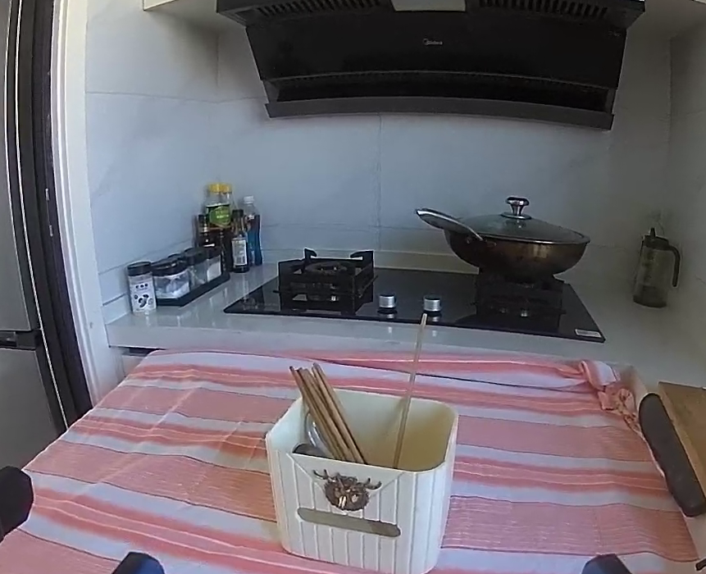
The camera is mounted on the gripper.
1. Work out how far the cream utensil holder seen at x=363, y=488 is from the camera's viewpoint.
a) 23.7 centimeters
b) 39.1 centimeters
b
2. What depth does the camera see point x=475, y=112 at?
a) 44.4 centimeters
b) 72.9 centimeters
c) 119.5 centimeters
c
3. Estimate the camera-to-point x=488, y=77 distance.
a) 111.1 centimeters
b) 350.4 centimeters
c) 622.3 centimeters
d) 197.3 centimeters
a
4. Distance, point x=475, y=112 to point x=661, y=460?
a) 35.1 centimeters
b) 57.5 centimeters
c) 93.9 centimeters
c
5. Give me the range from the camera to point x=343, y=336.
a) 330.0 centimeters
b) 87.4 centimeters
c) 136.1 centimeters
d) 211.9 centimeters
b
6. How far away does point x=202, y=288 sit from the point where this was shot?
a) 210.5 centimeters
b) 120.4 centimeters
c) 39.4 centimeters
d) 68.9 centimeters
b
